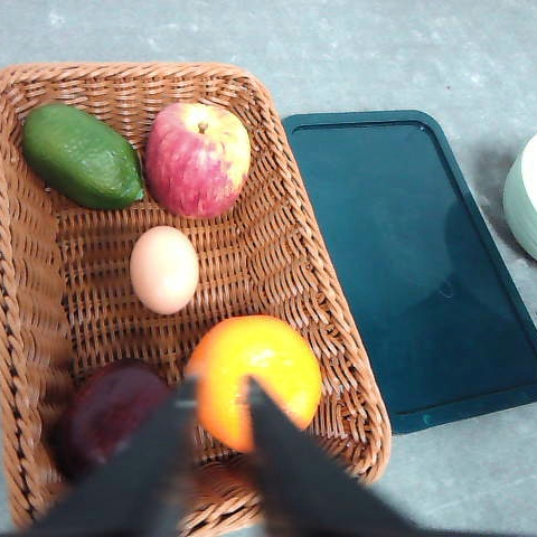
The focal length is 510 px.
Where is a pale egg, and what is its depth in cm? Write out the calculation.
Pixel: (165, 270)
Endpoints: (165, 226), (165, 314)
Size in the image = 314 − 226 = 88 px
Physical size ≈ 5.6 cm
Depth = focal length × physical size ÷ size in the image = 510 × 5.6 ÷ 88 = 32.5 cm
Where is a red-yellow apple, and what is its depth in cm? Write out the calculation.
Pixel: (198, 160)
Endpoints: (189, 216), (205, 104)
Size in the image = √((205 − 189)² + (216 − 104)²) = 113 px
Physical size ≈ 7.5 cm
Depth = focal length × physical size ÷ size in the image = 510 × 7.5 ÷ 113 = 33.8 cm
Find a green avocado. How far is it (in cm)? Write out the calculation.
Pixel: (83, 157)
Endpoints: (62, 193), (105, 124)
Size in the image = √((105 − 62)² + (193 − 124)²) = 81 px
Physical size ≈ 5.3 cm
Depth = focal length × physical size ÷ size in the image = 510 × 5.3 ÷ 81 = 33.4 cm
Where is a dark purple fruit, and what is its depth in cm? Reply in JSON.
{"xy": [109, 415], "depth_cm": 24.6}
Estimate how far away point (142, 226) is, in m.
0.364
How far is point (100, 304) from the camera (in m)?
0.332
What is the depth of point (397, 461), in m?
0.341
